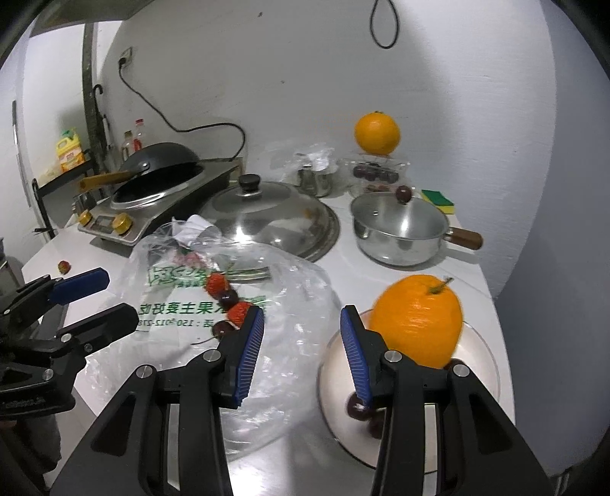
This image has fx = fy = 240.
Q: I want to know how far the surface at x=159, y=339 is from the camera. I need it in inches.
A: 9.5 inches
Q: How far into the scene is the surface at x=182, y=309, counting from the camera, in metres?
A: 0.288 metres
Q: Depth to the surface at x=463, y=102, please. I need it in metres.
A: 0.390 metres
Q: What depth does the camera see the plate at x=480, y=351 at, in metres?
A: 0.177 metres
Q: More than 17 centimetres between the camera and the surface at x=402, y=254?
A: yes
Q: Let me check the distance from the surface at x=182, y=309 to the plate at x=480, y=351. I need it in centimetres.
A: 37.2 centimetres
